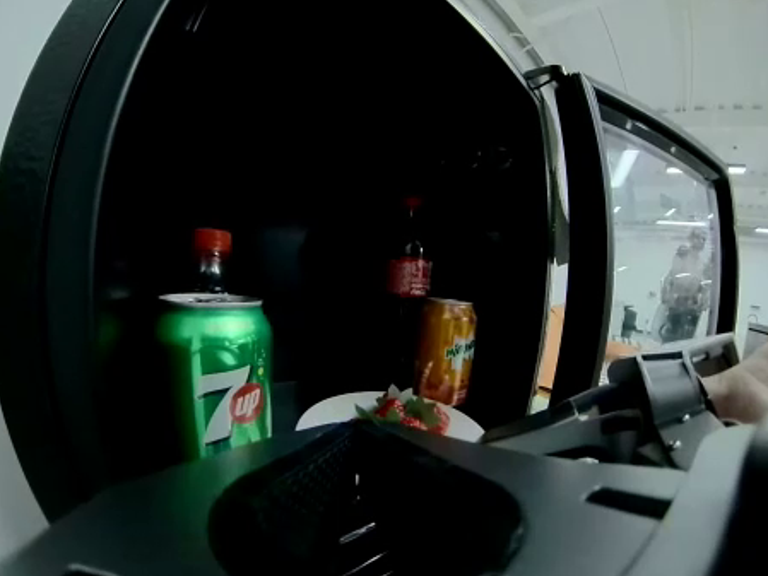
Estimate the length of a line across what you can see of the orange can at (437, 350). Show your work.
Physical size ≈ 5.4 cm
Opposite edges: (419, 348), (472, 354)
Size in the image = √((472 − 419)² + (354 − 348)²) = 53 px
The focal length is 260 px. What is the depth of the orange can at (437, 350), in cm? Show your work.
Distance = focal length × physical size ÷ size in the image = 260 × 5.4 ÷ 53 = 26.5 cm
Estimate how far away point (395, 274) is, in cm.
29.8
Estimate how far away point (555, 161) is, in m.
0.23
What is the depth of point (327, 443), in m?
0.09
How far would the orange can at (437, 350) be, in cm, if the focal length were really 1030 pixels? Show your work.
Distance = focal length × physical size ÷ size in the image = 1030 × 5.4 ÷ 53 = 104.9 cm
